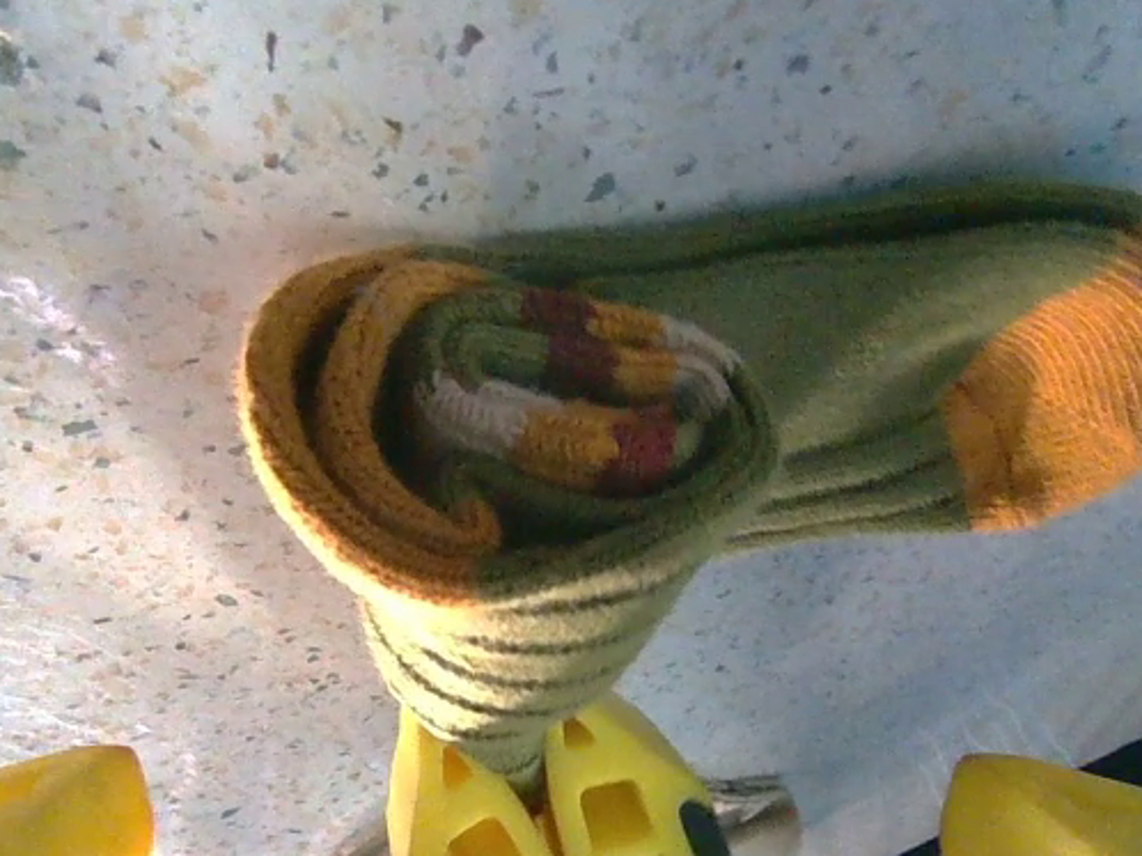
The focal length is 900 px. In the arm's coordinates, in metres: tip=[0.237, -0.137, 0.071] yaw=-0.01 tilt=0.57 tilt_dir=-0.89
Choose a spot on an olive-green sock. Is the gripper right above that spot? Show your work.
Olive-green sock: pixel (553, 471)
Going straight down, the gripper lands at: (379, 392)
Gap right in the picture ≈ 0.013 m
Gap up in the picture ≈ 0.017 m (as if seen from straight overhead; perspective puts the point's pixel below the landing spot)
Picture right, in the arm's axes = (cos(yaw), sin(yaw)) = (cos(-0.01), sin(-0.01)) = (1.000, -0.010)
Picture up, in the arm's axes = (-sin(yaw), cos(yaw)) = (0.010, 1.000)
Move = gap right × picture right + gap up × picture up = 0.013 × (1.000, -0.010) + 0.017 × (0.010, 1.000) = (0.013, 0.017) m
Goal = tip + move = (0.237, -0.137) + (0.013, 0.017) = (0.250, -0.120) m
Length of the move = √(0.013² + 0.017²) = 0.021 m
Lined up (within 0.02 m)? 0.021 ≥ 0.02, so no
